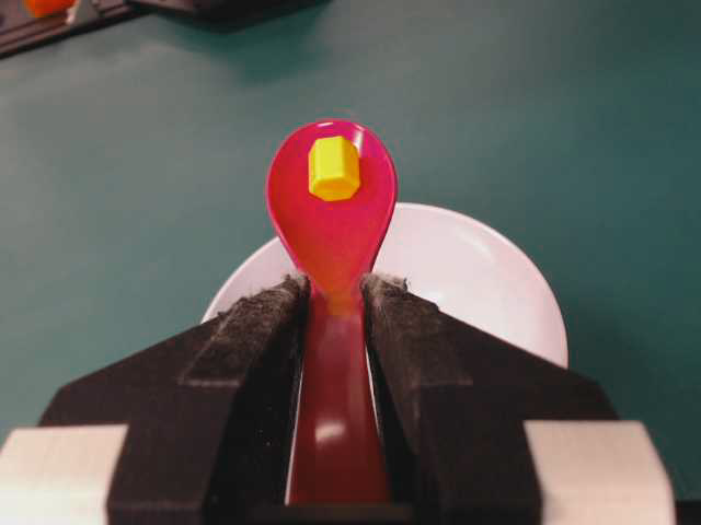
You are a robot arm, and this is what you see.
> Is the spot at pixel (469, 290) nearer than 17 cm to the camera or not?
Nope
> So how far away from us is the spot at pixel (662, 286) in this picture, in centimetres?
35 cm
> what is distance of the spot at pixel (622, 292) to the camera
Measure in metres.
0.35 m
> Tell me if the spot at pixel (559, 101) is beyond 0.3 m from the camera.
Yep
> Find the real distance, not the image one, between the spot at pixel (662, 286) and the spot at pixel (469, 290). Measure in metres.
0.10 m
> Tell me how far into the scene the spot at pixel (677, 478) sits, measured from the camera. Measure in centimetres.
29 cm
